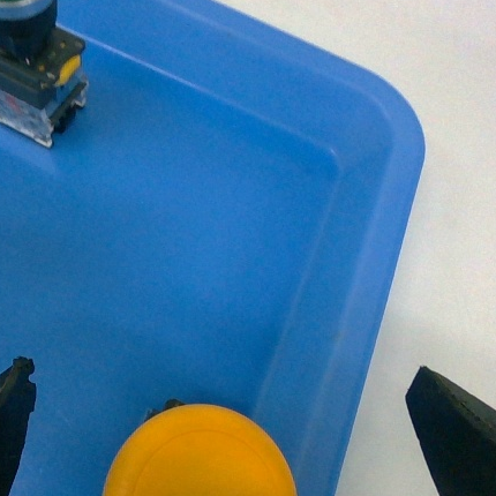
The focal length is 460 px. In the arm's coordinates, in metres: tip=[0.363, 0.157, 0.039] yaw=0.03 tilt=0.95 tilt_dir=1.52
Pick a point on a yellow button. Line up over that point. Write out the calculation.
Yellow button: at (198, 476)
Spot straight below the gripper: (185, 420)
Error right in the image ~ -0.006 m, after correcting for the viewing angle (in raw pixels, the point is right of the landing spot)
Error up in the image ~ -0.020 m
Image right, in the arm's axes = (cos(yaw), sin(yaw)) = (cos(0.03), sin(0.03)) = (1.000, 0.030)
Image up, in the arm's axes = (-sin(yaw), cos(yaw)) = (-0.030, 1.000)
Move = error right * image right + error up * image up = -0.006 * (1.000, 0.030) + (-0.020) * (-0.030, 1.000) = (-0.005, -0.020) m
Target = tip + move = (0.363, 0.157) + (-0.005, -0.020) = (0.358, 0.137) m
Distance to move = sqrt((-0.005)**2 + (-0.020)**2) = 0.021 m
Lined up to begin with (within 0.02 m)? 0.021 >= 0.02, so no
